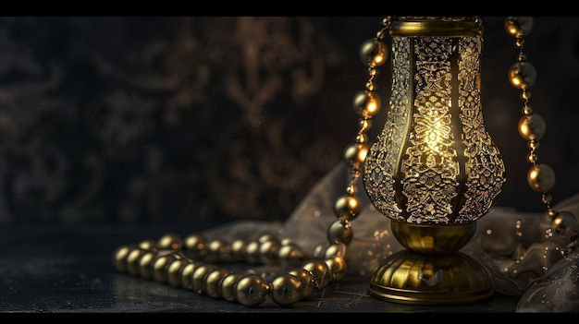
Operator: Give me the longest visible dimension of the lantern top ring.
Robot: About 3.9 cm.
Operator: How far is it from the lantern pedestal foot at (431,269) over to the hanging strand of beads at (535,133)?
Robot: About 8.1 cm.
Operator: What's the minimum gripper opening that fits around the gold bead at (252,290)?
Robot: About 1.4 cm.
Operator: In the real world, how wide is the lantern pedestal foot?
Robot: About 4.8 cm.
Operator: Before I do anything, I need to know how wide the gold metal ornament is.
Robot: About 6.0 cm.
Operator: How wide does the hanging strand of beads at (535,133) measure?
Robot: About 1.1 cm.
